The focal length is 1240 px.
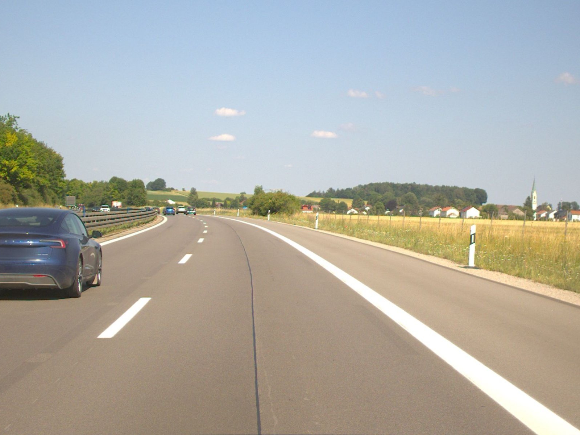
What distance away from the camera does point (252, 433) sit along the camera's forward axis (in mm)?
8376

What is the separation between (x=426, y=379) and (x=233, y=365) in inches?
76.6

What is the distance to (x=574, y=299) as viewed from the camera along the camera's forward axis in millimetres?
20405

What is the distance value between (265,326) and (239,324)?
16.8 inches

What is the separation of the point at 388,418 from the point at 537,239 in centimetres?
2777

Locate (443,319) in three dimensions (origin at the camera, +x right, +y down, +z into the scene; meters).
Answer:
(2.03, 1.34, 16.39)

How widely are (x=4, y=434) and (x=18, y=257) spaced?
351 inches

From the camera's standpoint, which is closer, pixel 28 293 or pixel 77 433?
pixel 77 433

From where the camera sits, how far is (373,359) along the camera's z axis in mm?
12224

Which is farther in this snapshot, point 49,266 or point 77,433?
point 49,266

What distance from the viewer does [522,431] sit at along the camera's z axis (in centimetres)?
839

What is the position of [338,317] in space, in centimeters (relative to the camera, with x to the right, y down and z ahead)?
(64, 133, 1661)

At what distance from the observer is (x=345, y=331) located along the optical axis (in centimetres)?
1478

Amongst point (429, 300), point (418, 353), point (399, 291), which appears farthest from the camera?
point (399, 291)

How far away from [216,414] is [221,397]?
74cm

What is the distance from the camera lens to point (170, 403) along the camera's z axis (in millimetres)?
9453

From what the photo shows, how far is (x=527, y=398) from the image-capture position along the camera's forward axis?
984 centimetres

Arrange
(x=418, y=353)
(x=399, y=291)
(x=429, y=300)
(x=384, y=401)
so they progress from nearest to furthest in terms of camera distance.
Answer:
(x=384, y=401) → (x=418, y=353) → (x=429, y=300) → (x=399, y=291)

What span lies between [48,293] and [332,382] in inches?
288

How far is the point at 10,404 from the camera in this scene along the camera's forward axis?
9.41 meters

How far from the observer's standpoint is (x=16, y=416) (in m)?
8.91

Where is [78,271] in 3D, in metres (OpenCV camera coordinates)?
(-3.19, 0.81, 18.69)

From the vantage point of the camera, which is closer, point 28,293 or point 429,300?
point 28,293
